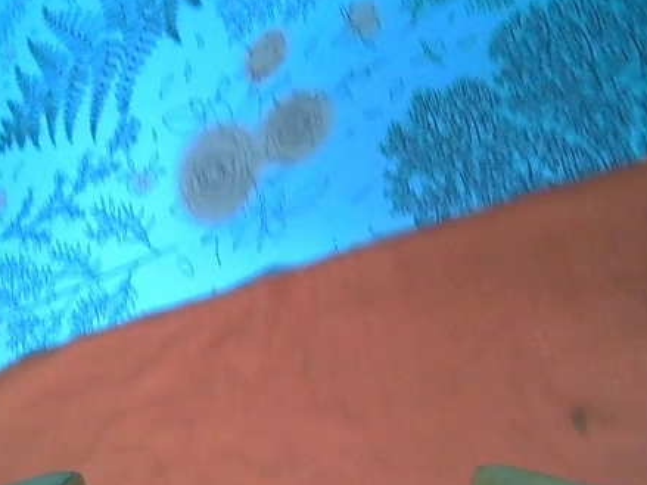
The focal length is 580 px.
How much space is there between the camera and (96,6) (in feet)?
1.016

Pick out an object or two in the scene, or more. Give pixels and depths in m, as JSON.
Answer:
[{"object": "flat orange cloth", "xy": [386, 395], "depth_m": 0.207}]

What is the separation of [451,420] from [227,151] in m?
0.145

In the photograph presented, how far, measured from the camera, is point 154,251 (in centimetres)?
26.4

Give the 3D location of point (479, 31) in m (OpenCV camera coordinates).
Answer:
(0.056, -0.076, 0.217)

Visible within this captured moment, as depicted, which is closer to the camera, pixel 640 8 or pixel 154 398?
pixel 640 8

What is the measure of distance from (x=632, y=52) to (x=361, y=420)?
0.152m

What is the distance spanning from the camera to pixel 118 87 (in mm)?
292

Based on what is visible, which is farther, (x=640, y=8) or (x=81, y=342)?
(x=81, y=342)

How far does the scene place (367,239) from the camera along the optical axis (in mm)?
221

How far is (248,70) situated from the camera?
0.258 metres

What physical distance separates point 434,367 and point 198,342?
10.2 centimetres

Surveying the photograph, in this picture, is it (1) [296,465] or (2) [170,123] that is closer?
(1) [296,465]

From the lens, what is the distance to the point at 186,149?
26.6 centimetres

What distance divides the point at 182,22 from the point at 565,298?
21.2 cm

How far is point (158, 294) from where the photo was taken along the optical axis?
25.9cm

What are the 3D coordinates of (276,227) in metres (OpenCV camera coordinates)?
(-0.020, -0.006, 0.238)

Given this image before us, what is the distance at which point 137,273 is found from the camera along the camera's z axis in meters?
0.266
